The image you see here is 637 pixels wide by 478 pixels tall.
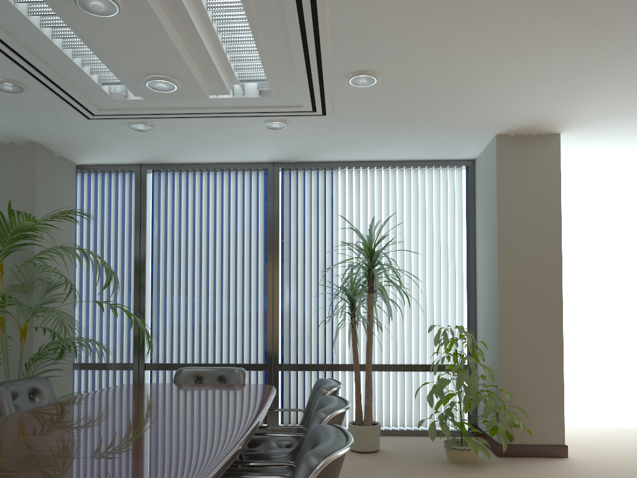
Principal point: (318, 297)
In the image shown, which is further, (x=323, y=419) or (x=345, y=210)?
(x=345, y=210)

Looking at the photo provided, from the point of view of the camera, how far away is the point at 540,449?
5.10m

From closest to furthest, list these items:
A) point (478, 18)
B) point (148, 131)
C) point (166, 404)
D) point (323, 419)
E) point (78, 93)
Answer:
point (323, 419)
point (478, 18)
point (166, 404)
point (78, 93)
point (148, 131)

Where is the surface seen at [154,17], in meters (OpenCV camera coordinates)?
(-0.85, -1.44, 2.83)

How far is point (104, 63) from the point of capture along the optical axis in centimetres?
352

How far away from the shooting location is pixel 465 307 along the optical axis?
618 centimetres

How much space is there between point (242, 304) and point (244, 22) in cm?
353

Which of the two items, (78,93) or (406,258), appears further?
(406,258)

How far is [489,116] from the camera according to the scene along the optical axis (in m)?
4.75

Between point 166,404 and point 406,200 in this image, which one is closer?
point 166,404

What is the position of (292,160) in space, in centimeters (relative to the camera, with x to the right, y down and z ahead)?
(-29, -152, 611)

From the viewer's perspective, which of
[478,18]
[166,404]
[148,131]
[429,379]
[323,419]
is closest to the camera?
[323,419]

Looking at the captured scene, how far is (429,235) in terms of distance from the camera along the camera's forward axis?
6180 mm

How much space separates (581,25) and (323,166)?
325 cm

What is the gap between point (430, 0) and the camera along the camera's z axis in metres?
3.00

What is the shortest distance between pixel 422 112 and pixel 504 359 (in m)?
2.37

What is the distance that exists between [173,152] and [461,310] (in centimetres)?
357

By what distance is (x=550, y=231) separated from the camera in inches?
204

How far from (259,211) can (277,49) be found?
2.84m

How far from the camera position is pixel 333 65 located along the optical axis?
12.4 feet

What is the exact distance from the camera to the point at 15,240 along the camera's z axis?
15.2 ft

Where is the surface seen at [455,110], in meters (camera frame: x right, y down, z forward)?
(1.15, -1.57, 4.61)

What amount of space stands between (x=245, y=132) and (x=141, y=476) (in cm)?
389
